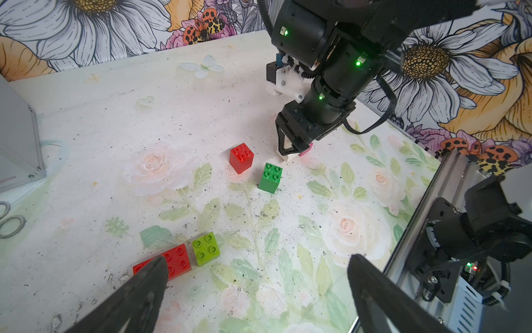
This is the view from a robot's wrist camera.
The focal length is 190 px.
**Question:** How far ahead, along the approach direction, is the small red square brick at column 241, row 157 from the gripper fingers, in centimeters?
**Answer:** 22.9 centimeters.

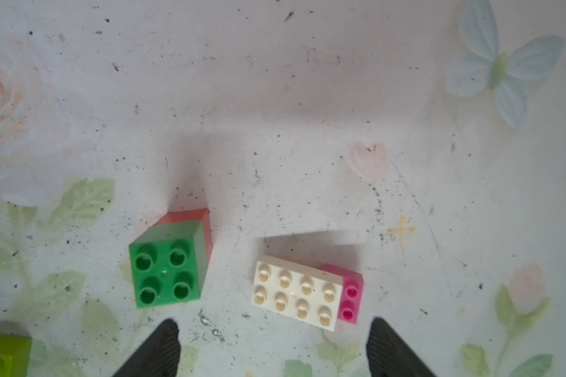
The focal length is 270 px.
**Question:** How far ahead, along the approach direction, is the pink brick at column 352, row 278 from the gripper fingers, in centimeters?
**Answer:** 9.3 centimeters.

